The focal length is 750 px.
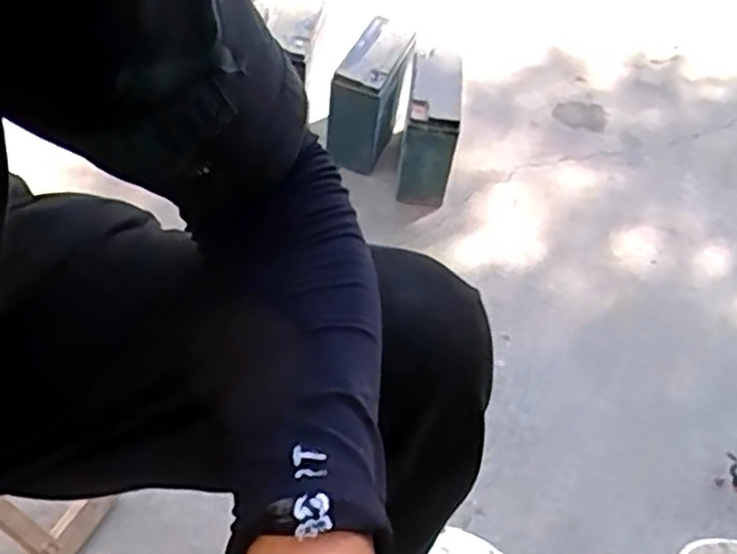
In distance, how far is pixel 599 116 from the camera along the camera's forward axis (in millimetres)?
1315

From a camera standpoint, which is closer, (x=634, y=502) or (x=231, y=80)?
(x=231, y=80)

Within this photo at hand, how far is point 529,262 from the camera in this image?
1.08m

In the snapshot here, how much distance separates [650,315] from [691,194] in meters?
0.28

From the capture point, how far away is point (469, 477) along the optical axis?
480mm

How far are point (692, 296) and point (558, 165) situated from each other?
0.30 m

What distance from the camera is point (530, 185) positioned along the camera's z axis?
1168 mm

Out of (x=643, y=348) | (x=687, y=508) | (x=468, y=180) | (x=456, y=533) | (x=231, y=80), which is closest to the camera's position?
(x=231, y=80)

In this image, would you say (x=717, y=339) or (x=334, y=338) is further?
(x=717, y=339)

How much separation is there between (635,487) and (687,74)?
0.88m

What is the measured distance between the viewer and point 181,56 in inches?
10.80

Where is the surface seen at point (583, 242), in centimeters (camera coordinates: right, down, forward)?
(32.0, -5.1, 110.7)

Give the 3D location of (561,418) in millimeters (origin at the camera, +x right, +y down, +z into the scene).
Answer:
(242, 177, 933)

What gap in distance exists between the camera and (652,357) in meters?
1.00

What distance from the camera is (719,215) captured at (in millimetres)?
1281

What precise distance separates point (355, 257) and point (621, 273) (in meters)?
0.85

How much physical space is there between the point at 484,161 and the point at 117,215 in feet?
2.67

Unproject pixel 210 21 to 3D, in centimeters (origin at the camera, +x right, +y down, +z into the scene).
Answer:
(-5.9, -9.5, 27.7)

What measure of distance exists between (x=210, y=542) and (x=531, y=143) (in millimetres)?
803

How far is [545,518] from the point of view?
84.5 cm

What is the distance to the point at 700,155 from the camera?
1312 millimetres

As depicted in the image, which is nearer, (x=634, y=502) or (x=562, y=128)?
(x=634, y=502)

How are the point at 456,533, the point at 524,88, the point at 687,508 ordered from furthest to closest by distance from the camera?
the point at 524,88 > the point at 687,508 > the point at 456,533
